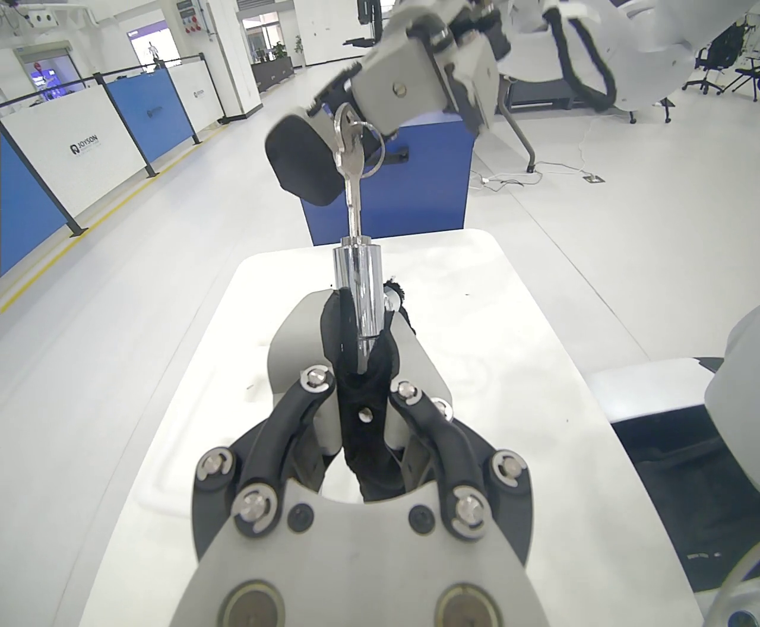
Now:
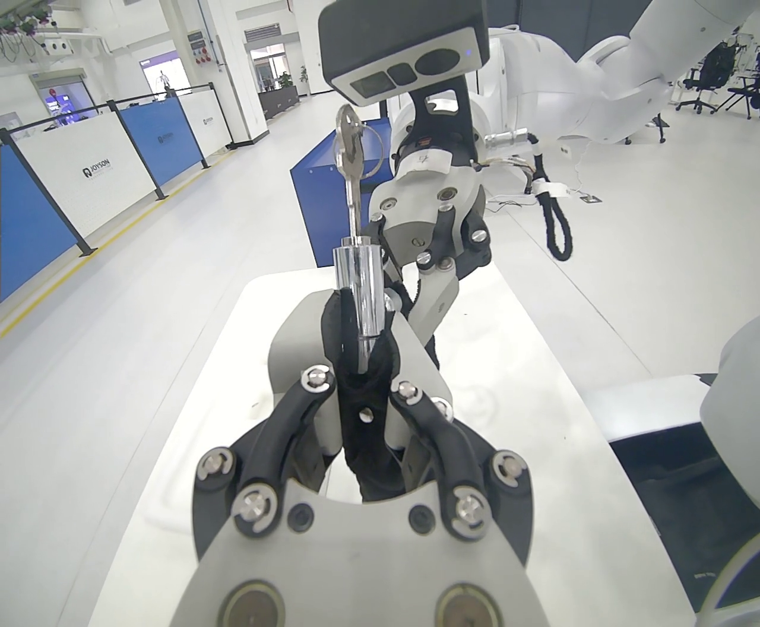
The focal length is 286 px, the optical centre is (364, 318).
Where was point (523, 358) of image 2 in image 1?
[526, 340]
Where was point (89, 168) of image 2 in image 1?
[76, 145]
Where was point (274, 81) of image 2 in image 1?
[268, 52]
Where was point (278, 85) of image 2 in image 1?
[271, 56]
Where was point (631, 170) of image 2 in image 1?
[635, 150]
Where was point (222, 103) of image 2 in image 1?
[213, 75]
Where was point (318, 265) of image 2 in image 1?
[314, 243]
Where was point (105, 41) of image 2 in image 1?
[91, 11]
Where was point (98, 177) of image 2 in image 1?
[86, 154]
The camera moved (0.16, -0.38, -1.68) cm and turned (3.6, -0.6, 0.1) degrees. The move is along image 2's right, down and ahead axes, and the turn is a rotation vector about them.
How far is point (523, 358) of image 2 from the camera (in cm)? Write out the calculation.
Match in image 1: (526, 340)
Lens distortion: small
Without the rotation = (526, 340) rotated by (-3.6, 0.6, -0.1) degrees = (531, 358)
Parallax in x = 531 - 523 = 8 px, too small to triangulate
Depth ≈ 44.0 cm
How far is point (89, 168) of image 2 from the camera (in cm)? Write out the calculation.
Match in image 1: (76, 145)
Lens distortion: too large to triangulate
Depth ≈ 269.8 cm
